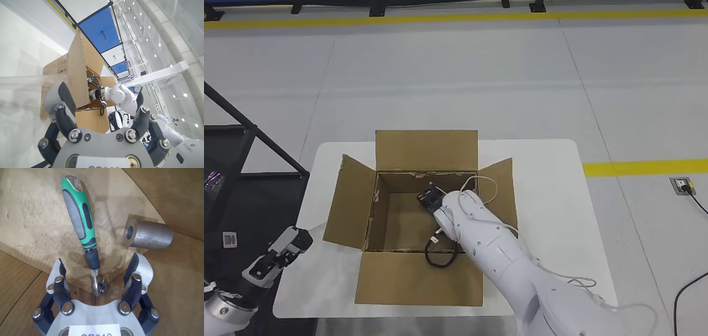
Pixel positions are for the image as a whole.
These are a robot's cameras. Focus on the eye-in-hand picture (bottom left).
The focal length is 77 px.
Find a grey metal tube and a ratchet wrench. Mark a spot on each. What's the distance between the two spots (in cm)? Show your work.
Grey metal tube: pixel (149, 236), depth ≈ 9.7 cm
Ratchet wrench: pixel (79, 215), depth ≈ 8.9 cm
Offset across the image ≈ 9.2 cm
Depth offset = 9.7 - 8.9 = 0.8 cm
Distance = sqrt(offset across the image^2 + depth offset^2) = sqrt(9.2^2 + 0.8^2) = 9.2 cm
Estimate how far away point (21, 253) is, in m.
0.141
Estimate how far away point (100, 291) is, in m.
0.156
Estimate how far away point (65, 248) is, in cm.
14.0
